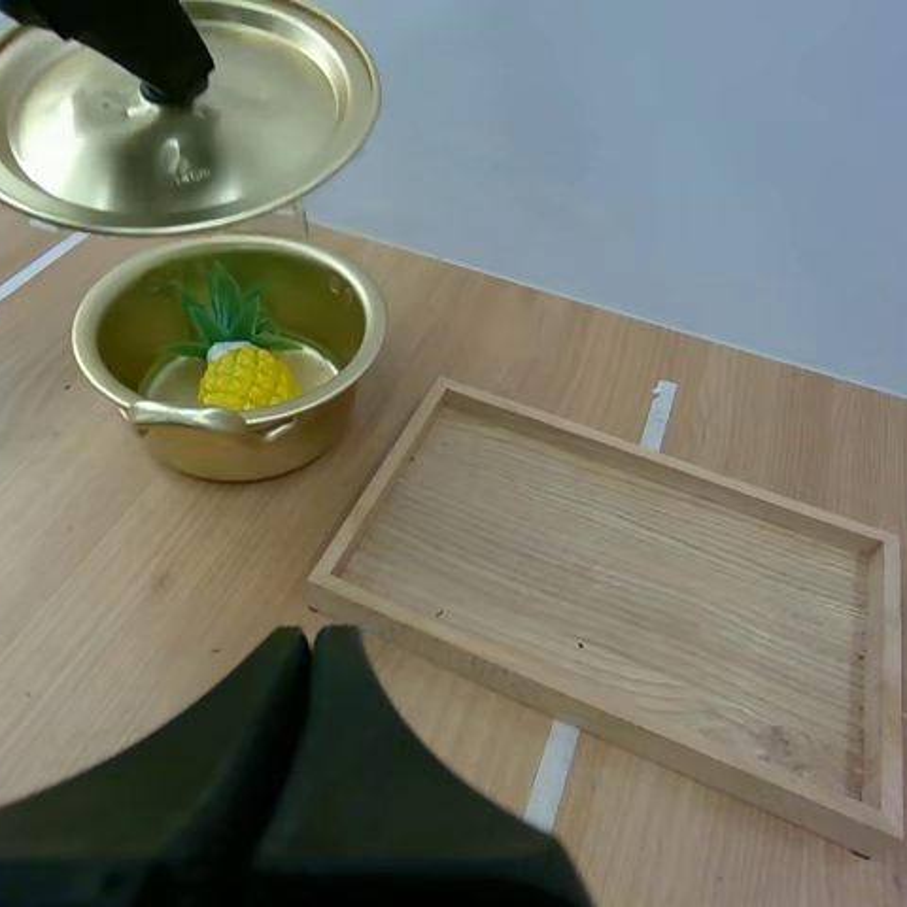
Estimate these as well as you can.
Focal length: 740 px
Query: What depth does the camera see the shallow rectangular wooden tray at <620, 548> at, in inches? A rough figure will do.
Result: About 15in from the camera.
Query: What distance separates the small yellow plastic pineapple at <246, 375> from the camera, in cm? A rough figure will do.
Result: Somewhere near 38cm.
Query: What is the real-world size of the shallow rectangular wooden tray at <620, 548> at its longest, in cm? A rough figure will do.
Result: close to 26cm
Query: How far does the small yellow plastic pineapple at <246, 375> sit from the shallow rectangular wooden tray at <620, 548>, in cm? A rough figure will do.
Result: Close to 21cm.
